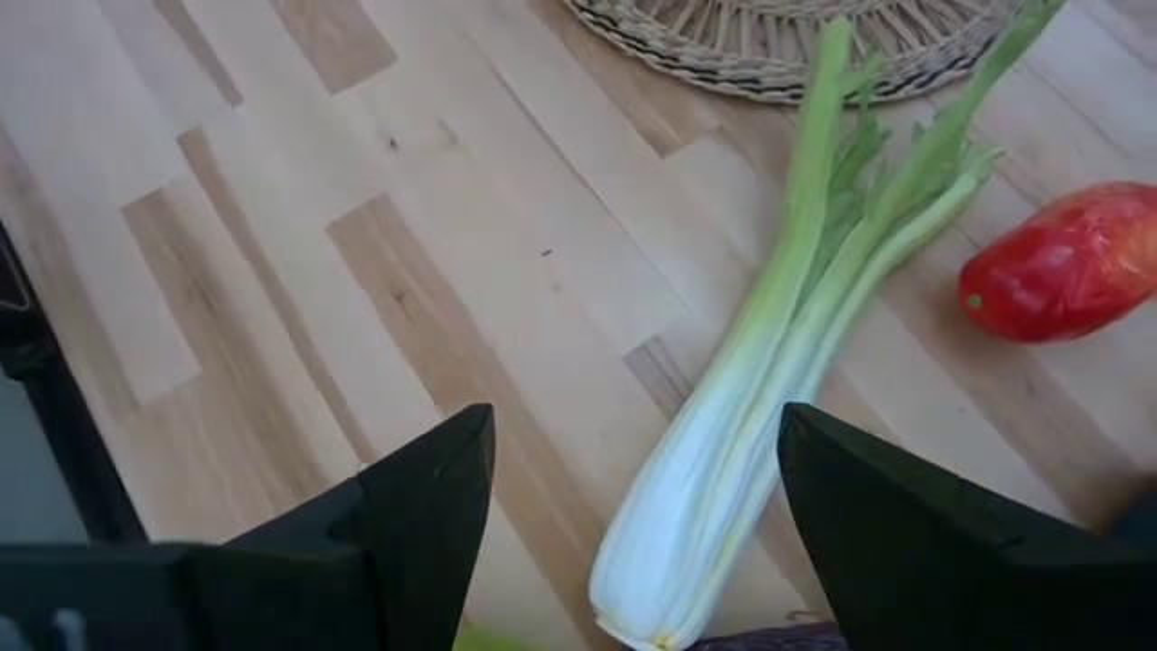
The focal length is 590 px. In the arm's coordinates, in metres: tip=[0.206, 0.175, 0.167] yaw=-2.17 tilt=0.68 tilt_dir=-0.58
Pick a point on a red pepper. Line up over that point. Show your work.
Red pepper: at (1062, 277)
Where the gripper would land: (606, 485)
Error right in the picture ≈ 0.205 m
Error up in the picture ≈ 0.089 m
Picture right, in the arm's axes = (cos(yaw), sin(yaw)) = (cos(-2.17), sin(-2.17)) = (-0.564, -0.826)
Picture up, in the arm's axes = (-sin(yaw), cos(yaw)) = (0.826, -0.564)
Move = error right * picture right + error up * picture up = 0.205 * (-0.564, -0.826) + 0.089 * (0.826, -0.564) = (-0.042, -0.220) m
New position = tip + move = (0.206, 0.175) + (-0.042, -0.220) = (0.164, -0.045) m
Length of the move = sqrt((-0.042)^2 + (-0.220)^2) = 0.224 m
Lined up before the move (within 0.02 m)? 0.224 >= 0.02, so no
